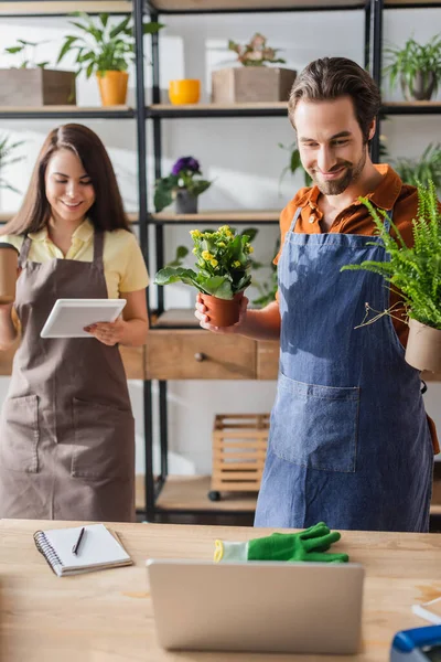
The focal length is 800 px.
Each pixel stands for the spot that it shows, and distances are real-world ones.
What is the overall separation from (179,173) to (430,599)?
2456mm

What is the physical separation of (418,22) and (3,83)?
1830 mm

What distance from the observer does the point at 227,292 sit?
70.8 inches

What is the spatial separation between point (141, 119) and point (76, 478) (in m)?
1.61

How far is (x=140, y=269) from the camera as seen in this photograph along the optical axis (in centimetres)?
251

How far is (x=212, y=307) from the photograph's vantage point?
1.84 m

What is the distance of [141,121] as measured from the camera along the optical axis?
3.30m

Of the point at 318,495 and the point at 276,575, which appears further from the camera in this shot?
the point at 318,495

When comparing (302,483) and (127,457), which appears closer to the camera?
(302,483)

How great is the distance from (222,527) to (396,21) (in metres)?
2.82

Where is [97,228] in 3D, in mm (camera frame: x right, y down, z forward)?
(-382, -317, 2479)

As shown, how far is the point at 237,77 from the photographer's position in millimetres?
3270

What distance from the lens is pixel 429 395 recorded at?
375 centimetres

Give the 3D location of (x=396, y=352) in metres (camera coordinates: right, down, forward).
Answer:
(0.40, 0.05, 1.79)

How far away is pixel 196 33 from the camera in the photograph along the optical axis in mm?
3609

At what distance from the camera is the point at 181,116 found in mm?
3332

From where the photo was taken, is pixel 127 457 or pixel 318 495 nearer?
pixel 318 495

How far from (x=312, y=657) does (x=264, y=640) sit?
0.23 ft

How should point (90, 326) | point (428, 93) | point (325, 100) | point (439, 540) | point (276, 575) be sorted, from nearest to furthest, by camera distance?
point (276, 575)
point (439, 540)
point (325, 100)
point (90, 326)
point (428, 93)

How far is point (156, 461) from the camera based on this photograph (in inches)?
155

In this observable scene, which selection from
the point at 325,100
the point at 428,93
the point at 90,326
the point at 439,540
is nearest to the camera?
the point at 439,540

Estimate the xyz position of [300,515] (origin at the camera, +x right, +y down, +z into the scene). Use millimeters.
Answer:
(185, 428, 1849)

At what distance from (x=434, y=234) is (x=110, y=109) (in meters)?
2.20
